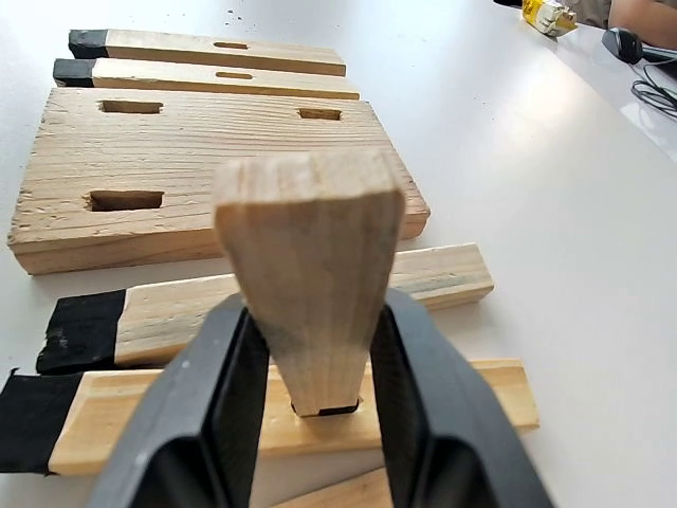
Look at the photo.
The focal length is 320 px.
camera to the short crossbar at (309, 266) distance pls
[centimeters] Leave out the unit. 6.0
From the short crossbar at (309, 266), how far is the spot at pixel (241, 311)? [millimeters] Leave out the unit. 25
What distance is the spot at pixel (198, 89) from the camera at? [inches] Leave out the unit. 9.5
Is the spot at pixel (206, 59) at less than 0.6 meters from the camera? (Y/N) Y
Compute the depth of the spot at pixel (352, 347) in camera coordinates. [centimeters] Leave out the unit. 8.2
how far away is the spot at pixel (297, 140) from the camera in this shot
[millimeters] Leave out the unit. 222
